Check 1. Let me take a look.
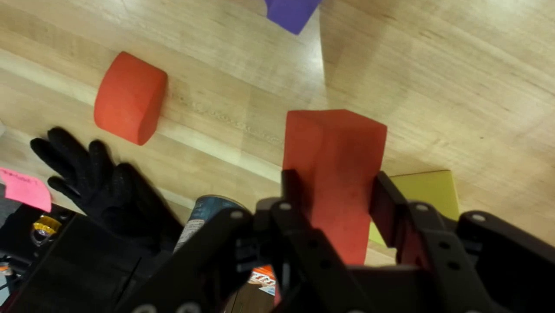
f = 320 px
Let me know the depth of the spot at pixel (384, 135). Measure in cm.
15.0 cm

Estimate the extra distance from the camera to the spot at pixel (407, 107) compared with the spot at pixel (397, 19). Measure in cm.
4.1 cm

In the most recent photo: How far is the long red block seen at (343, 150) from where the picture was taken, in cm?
14.3 cm

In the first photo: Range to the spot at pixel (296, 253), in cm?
9.1 cm

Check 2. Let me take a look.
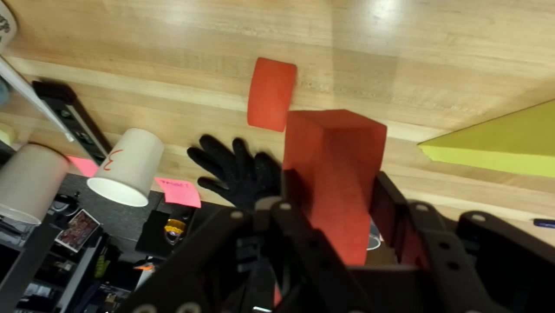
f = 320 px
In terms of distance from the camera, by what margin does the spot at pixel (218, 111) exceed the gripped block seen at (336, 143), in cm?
23.0 cm

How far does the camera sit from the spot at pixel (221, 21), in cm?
26.3 cm

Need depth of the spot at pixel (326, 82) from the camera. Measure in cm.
29.7 cm

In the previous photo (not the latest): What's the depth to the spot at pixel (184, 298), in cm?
8.0 cm

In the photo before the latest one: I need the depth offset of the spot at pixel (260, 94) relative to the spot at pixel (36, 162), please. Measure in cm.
-18.2 cm

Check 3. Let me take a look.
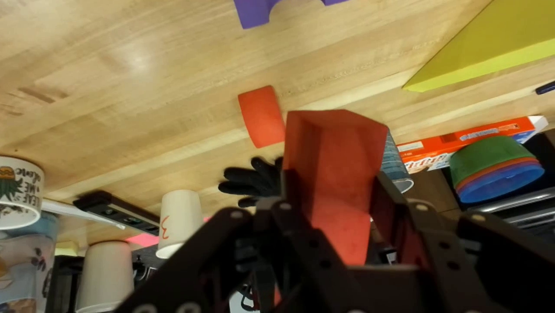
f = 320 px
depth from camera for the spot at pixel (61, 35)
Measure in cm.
22.4 cm

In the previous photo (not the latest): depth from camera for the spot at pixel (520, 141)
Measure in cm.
26.5 cm

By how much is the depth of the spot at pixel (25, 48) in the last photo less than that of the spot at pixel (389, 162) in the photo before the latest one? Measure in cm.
16.2 cm

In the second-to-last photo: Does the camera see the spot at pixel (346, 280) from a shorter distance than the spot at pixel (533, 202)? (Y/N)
Y

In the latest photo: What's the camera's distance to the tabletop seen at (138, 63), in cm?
26.1 cm

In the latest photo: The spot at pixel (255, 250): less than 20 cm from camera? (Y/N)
Y

